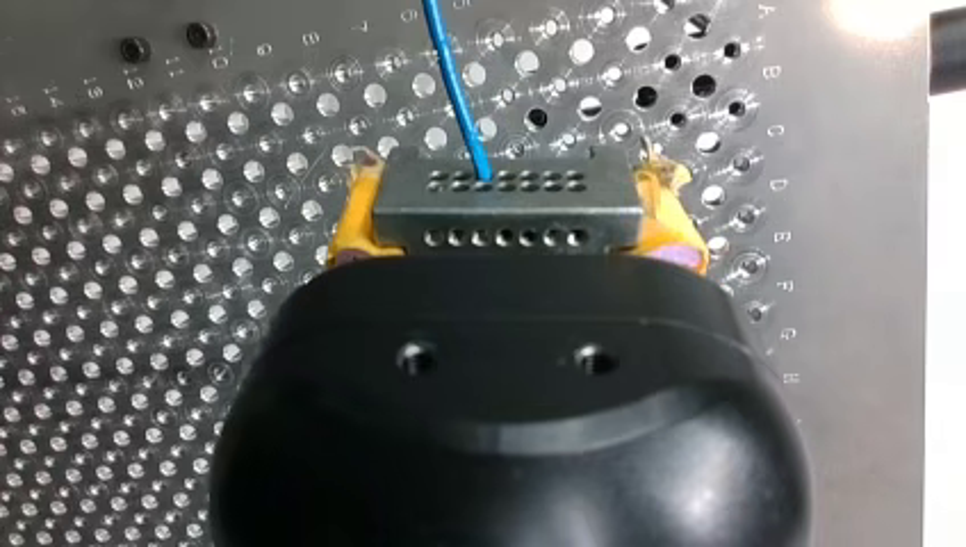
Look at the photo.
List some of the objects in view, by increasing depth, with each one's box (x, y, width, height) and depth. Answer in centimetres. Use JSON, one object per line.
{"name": "black cylindrical object", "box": [212, 258, 597, 289], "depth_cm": 7.3}
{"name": "black cylindrical object", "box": [930, 7, 36, 86], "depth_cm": 25.0}
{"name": "black cylindrical object", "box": [185, 23, 31, 27], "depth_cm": 27.1}
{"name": "black cylindrical object", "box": [118, 36, 35, 28], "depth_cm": 27.7}

